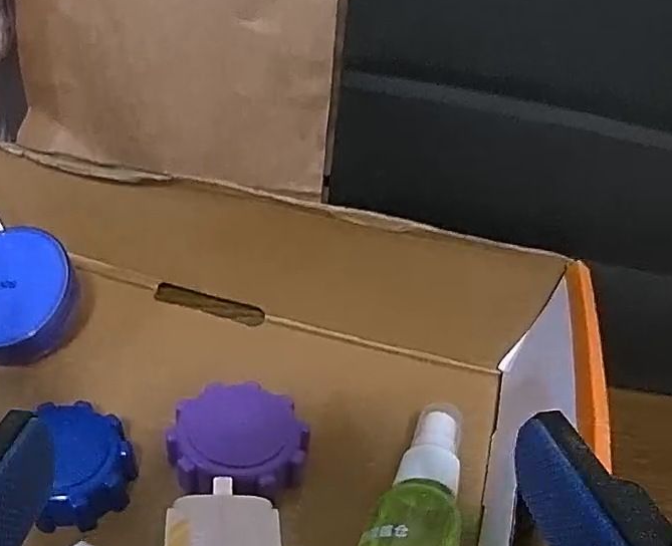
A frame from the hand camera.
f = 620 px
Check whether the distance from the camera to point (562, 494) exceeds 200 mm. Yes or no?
No.
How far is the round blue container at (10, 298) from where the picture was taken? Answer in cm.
24.5 cm.
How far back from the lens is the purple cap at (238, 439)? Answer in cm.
21.4 cm.
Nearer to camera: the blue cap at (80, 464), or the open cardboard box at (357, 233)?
The blue cap.
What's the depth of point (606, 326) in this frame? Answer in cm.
26.5 cm.
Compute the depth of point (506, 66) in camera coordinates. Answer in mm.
218 mm.
